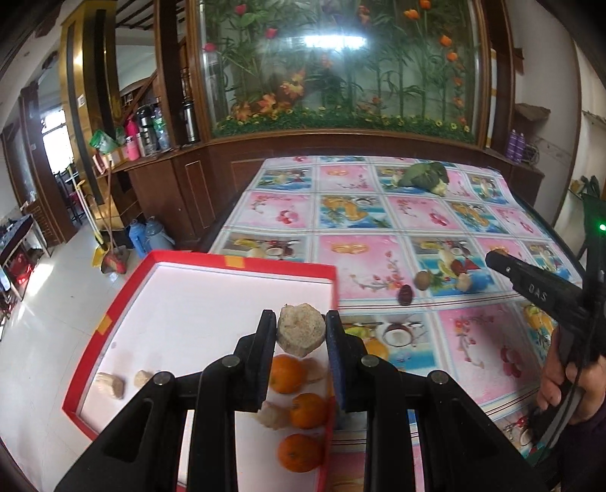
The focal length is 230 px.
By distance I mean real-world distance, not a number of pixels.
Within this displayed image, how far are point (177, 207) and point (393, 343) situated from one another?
1.526 m

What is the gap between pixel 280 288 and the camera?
10.71 inches

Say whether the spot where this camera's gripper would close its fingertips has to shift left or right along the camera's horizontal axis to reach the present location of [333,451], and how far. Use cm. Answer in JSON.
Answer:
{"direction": "right", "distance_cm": 2.7}

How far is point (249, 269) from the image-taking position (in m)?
0.283

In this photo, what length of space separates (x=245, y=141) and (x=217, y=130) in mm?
229

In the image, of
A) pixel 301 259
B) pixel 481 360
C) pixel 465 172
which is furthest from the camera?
pixel 465 172

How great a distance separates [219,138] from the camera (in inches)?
48.84

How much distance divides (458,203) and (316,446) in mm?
540

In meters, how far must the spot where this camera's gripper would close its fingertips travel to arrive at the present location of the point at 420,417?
0.086

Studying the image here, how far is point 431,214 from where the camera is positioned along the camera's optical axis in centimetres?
40.2

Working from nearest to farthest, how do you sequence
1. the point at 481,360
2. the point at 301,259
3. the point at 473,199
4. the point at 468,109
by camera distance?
the point at 481,360 < the point at 301,259 < the point at 473,199 < the point at 468,109

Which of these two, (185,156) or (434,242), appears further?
(185,156)

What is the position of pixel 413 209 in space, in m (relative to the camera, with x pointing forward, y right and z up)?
(0.415, 0.222, 0.091)

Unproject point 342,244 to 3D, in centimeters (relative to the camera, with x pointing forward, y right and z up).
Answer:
(34.4, 6.2, 1.8)

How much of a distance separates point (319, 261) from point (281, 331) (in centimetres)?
21.3

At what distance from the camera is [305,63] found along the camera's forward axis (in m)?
0.968

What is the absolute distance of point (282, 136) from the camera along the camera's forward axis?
118.9 cm

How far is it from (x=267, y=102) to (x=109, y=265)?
174.1 cm

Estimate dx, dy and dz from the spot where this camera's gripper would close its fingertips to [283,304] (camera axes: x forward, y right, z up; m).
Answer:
(0.124, -0.018, -0.019)

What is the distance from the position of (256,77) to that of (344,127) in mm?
596

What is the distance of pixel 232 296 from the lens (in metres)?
0.263

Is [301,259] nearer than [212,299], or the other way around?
[212,299]

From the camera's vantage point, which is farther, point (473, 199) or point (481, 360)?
point (473, 199)

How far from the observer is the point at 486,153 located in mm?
1028

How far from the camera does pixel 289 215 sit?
416mm

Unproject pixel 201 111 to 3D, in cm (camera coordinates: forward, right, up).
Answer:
(111.8, -59.9, 87.3)

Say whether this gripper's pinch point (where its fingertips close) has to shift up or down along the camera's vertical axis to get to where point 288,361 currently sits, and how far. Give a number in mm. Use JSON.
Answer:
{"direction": "down", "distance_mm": 49}
